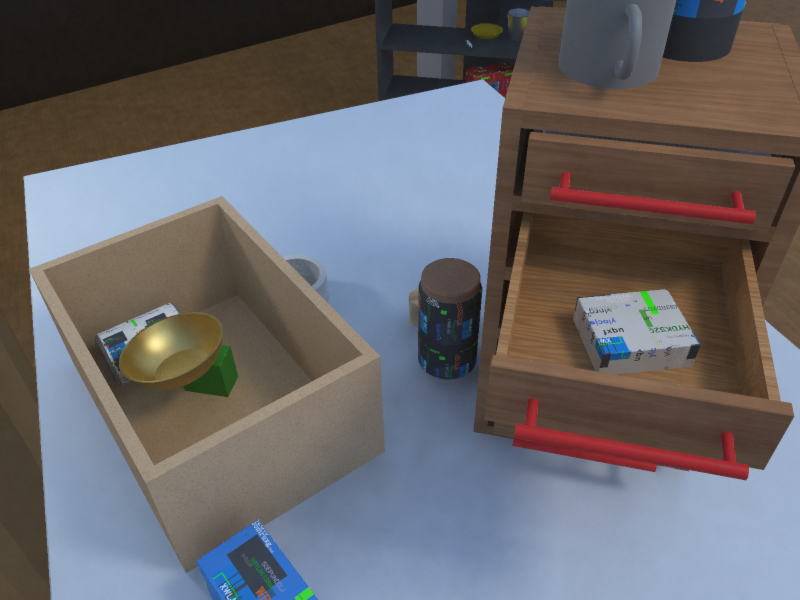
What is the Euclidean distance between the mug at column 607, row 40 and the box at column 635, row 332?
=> 24.4cm
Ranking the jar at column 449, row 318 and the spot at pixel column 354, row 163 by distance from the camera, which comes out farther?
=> the spot at pixel column 354, row 163
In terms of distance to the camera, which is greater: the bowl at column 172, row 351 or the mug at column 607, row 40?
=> the bowl
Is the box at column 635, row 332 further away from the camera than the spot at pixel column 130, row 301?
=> nope
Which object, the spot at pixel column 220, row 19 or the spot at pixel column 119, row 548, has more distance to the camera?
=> the spot at pixel column 220, row 19
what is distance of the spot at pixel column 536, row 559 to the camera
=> 76.5cm
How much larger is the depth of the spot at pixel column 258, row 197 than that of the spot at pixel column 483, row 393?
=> 44.4cm
